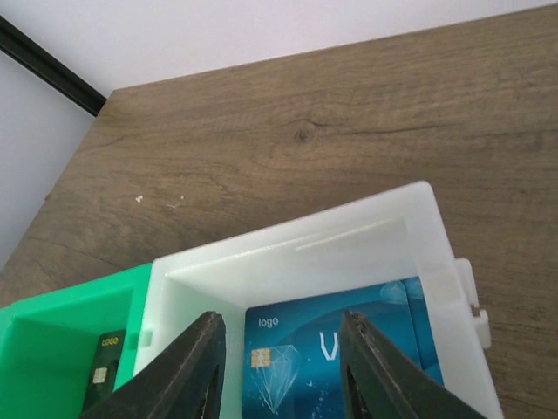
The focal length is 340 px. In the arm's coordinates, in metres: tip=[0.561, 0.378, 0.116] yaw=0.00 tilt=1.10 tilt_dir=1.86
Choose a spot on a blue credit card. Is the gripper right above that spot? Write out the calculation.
Blue credit card: at (291, 336)
Spot straight below the gripper: (378, 374)
Gap right in the picture ≈ -0.034 m
Gap up in the picture ≈ 0.017 m
Picture right, in the arm's axes = (cos(yaw), sin(yaw)) = (cos(0.00), sin(0.00)) = (1.000, 0.000)
Picture up, in the arm's axes = (-sin(yaw), cos(yaw)) = (0.000, 1.000)
Move = gap right × picture right + gap up × picture up = -0.034 × (1.000, 0.000) + 0.017 × (0.000, 1.000) = (-0.034, 0.017) m
New position = tip + move = (0.561, 0.378) + (-0.034, 0.017) = (0.527, 0.395) m
Distance to move = √((-0.034)² + 0.017²) = 0.038 m
Lined up (within 0.02 m)? 0.038 ≥ 0.02, so no
